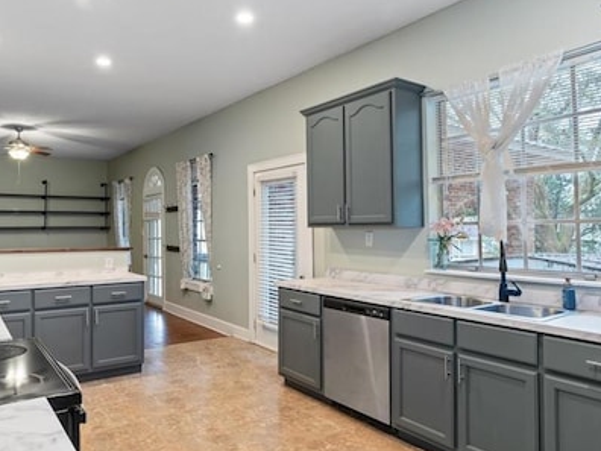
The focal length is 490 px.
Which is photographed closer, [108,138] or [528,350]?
[528,350]

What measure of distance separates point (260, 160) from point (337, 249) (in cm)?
157

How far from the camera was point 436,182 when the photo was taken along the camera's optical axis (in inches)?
153

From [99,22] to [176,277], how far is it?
181 inches

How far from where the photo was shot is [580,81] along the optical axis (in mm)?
3133

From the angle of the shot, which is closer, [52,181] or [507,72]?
[507,72]

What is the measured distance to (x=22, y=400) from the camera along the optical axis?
1199mm

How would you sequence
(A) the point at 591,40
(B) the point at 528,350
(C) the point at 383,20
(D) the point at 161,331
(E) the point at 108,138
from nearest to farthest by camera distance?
(B) the point at 528,350, (A) the point at 591,40, (C) the point at 383,20, (D) the point at 161,331, (E) the point at 108,138

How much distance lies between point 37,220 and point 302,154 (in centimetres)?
677

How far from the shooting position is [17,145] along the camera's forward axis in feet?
20.7

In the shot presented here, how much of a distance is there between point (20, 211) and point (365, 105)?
25.7 feet

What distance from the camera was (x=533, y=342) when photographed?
255 cm

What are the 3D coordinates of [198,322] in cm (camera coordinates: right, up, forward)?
(-147, -138, 681)

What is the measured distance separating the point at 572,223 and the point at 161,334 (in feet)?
15.4

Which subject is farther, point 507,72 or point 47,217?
point 47,217

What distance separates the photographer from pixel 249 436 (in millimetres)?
3195

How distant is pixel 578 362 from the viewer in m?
2.40

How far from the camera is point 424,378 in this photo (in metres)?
3.07

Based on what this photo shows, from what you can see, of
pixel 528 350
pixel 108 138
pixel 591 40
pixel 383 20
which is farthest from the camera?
pixel 108 138

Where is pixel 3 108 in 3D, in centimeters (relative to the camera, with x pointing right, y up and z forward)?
(-380, 150, 588)

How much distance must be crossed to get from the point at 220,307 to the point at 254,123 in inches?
94.4

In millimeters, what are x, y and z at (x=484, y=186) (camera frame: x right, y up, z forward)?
(1136, 245, 3246)

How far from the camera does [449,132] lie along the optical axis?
3.85m
